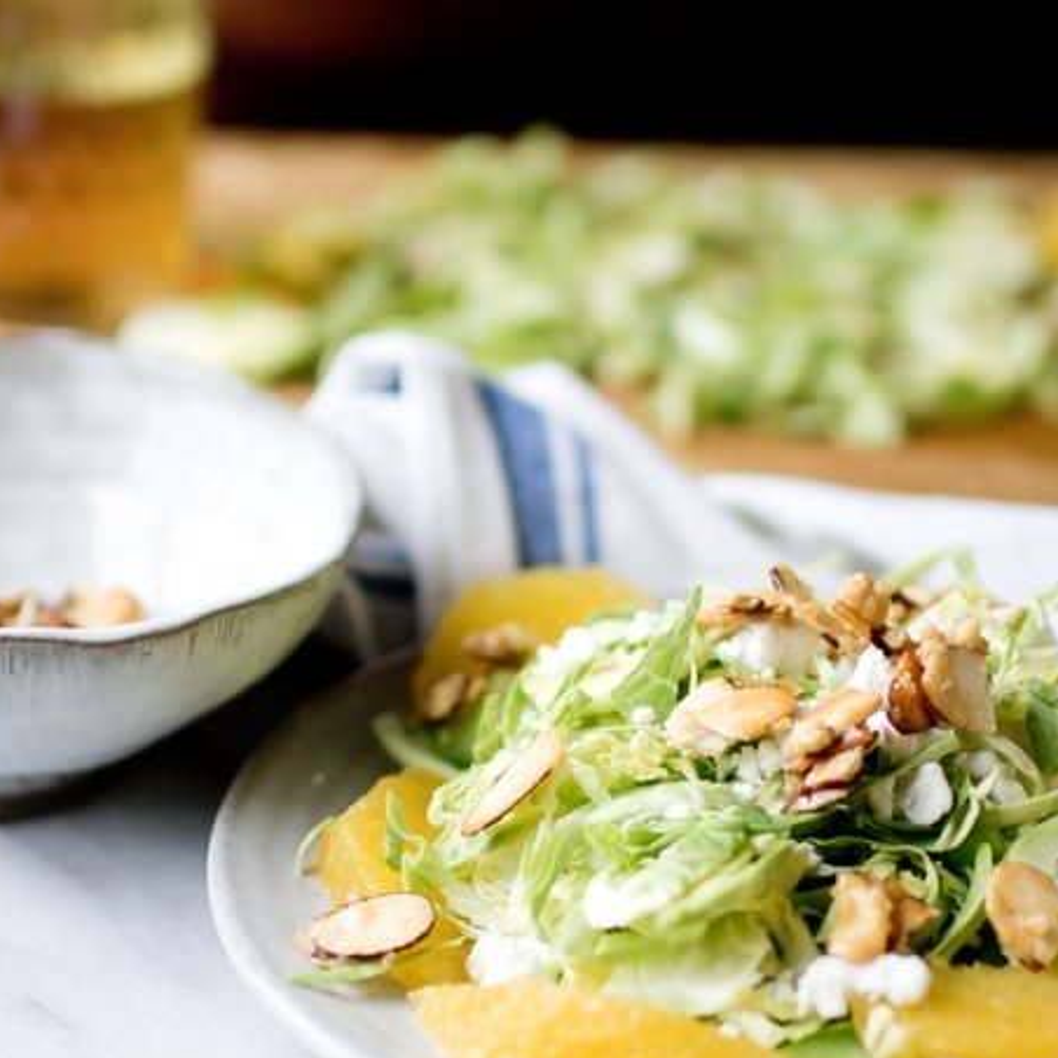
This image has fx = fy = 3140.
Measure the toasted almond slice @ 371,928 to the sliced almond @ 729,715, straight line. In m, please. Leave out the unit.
0.07
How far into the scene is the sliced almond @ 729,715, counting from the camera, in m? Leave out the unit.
0.54
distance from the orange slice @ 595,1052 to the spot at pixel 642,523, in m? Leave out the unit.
0.22
